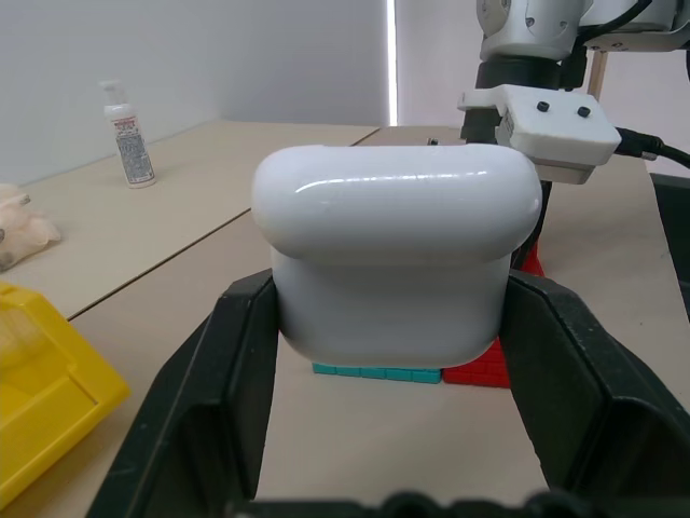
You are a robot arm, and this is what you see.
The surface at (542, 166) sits 20.1 cm from the camera.
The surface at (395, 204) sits 7.4 cm from the camera.
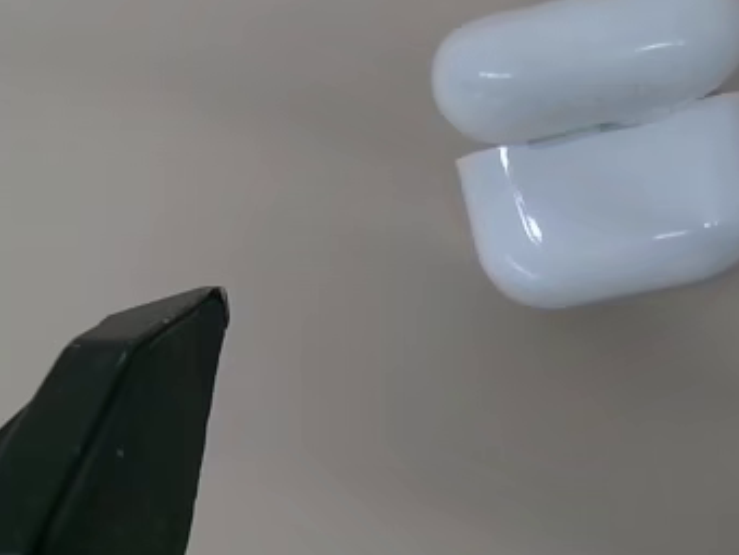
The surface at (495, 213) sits 14.2 cm from the camera.
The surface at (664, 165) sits 13.3 cm from the camera.
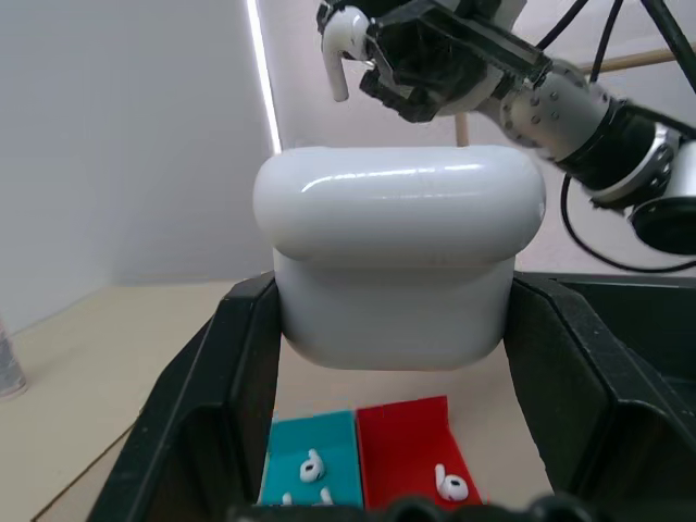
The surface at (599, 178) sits 28.7 cm from the camera.
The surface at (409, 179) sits 7.4 cm from the camera.
